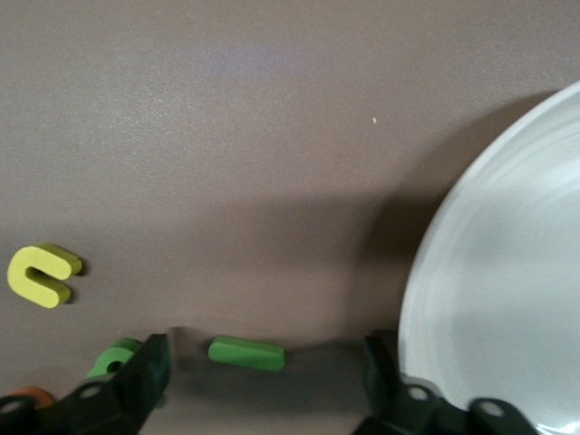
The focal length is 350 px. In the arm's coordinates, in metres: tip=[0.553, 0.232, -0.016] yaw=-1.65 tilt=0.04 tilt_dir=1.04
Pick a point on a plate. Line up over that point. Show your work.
Plate: pixel (490, 325)
Spot straight below the gripper: (269, 346)
Error right in the image ≈ 0.094 m
Error up in the image ≈ 0.016 m
Image right, in the arm's axes = (cos(yaw), sin(yaw)) = (cos(-1.65), sin(-1.65)) = (-0.079, -0.997)
Image up, in the arm's axes = (-sin(yaw), cos(yaw)) = (0.997, -0.079)
Move = error right × image right + error up × image up = 0.094 × (-0.079, -0.997) + 0.016 × (0.997, -0.079) = (0.009, -0.095) m
New position = tip + move = (0.553, 0.232) + (0.009, -0.095) = (0.562, 0.137) m
Length of the move = √(0.009² + (-0.095)²) = 0.095 m
Already lined up (within 0.02 m)? 0.095 ≥ 0.02, so no
